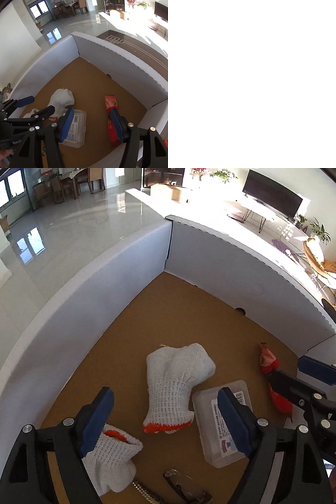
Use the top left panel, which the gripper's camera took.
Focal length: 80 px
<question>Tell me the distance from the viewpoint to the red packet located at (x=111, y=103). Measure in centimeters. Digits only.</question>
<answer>15.9</answer>
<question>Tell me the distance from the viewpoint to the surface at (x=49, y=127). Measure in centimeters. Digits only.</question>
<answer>7.1</answer>
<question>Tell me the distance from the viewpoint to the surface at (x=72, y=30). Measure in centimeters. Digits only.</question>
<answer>176.7</answer>
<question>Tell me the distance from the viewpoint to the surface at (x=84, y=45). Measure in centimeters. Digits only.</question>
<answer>21.1</answer>
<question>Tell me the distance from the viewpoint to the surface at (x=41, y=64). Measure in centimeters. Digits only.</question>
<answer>21.2</answer>
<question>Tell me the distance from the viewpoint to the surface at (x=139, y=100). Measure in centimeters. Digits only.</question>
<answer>16.3</answer>
